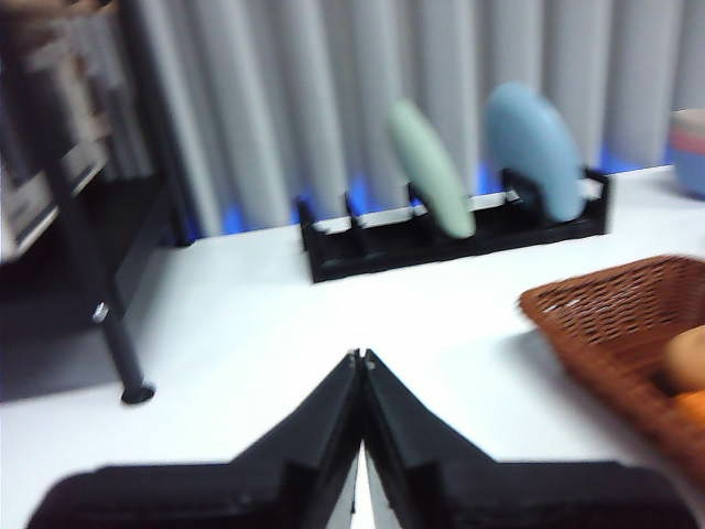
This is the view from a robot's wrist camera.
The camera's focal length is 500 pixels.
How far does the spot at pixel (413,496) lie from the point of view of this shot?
2.7 inches or so.

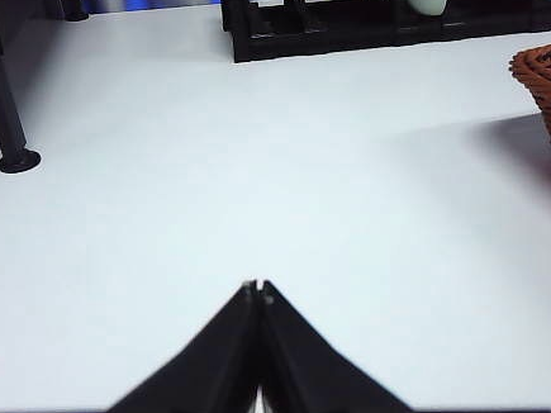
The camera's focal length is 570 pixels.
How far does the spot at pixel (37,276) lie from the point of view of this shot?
12.0 inches or so.

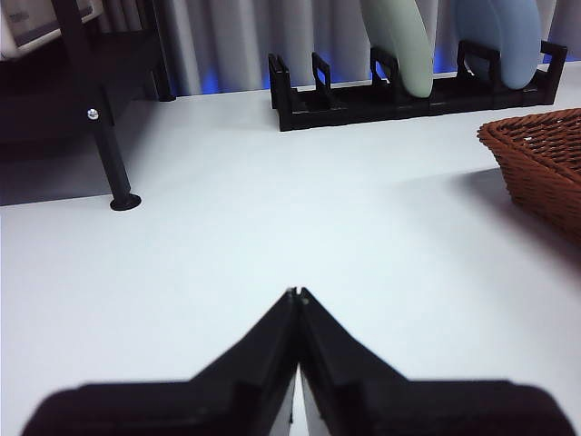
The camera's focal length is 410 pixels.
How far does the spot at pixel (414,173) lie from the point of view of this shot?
17.5 inches or so.

